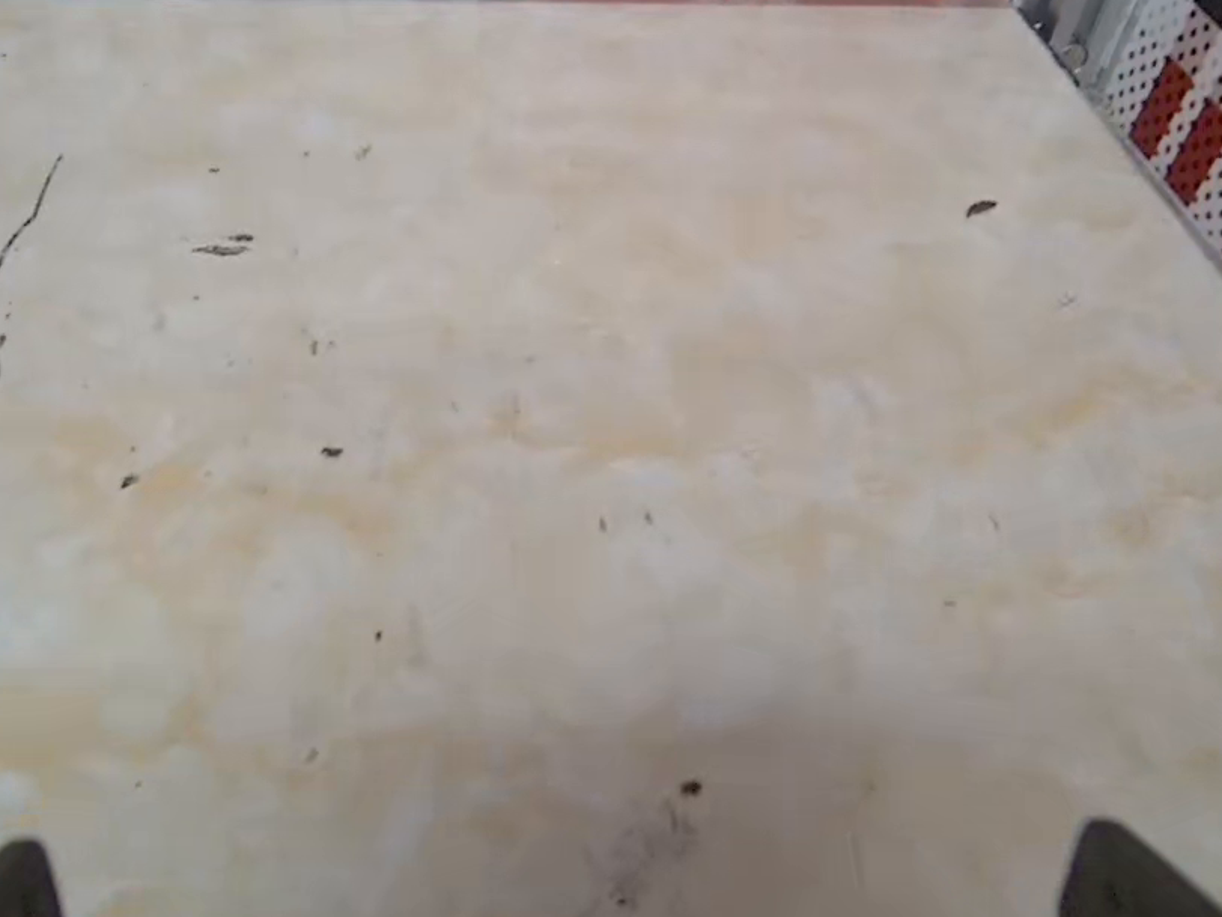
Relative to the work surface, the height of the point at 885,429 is 0.0 centimetres.
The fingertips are 9.0 centimetres off the work surface.
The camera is 19.2 centimetres above the work surface.
